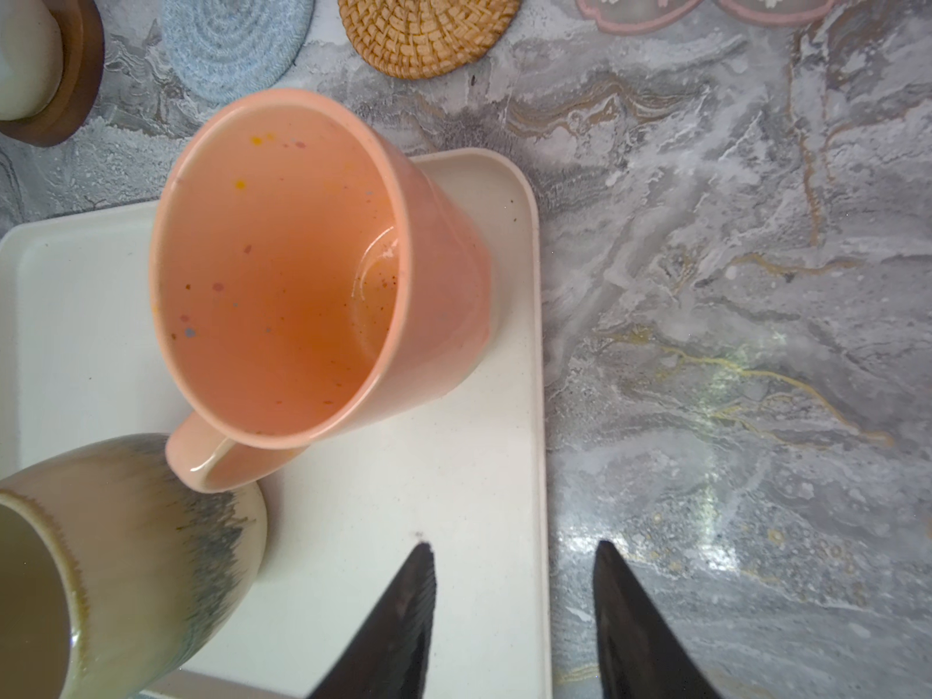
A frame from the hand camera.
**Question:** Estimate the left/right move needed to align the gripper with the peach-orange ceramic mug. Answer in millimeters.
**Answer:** 81 millimeters to the left to line up with the peach-orange ceramic mug.

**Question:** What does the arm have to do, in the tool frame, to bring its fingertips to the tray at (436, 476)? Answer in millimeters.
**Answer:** The TCP reaches the tray at (436, 476) after a tool-frame translation of 35 millimeters to the left, 57 millimeters down and 84 millimeters forward.

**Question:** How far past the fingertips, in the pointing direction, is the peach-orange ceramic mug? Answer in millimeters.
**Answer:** The peach-orange ceramic mug is 108 millimeters ahead.

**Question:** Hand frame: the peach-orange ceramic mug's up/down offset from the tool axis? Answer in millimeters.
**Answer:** Nudge it 37 millimeters up.

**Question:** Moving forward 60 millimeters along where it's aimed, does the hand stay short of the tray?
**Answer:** yes

